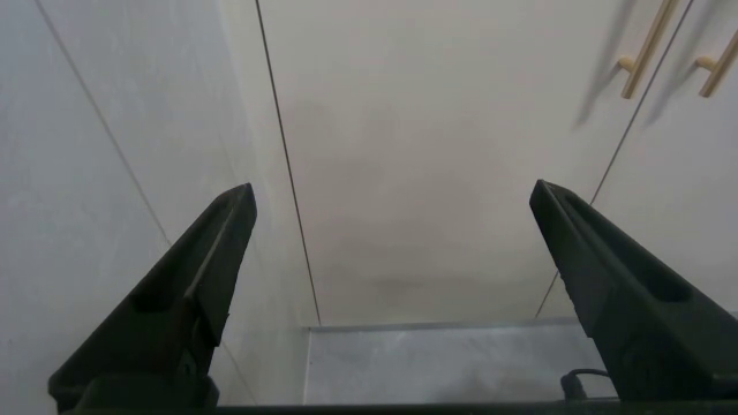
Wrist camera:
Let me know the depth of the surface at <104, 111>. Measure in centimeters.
19.8
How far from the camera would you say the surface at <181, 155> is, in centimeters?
27.3
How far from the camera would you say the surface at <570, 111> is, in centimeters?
40.9
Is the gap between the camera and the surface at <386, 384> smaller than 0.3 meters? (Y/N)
N.
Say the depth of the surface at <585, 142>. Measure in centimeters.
43.5
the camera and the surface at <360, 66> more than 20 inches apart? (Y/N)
N.
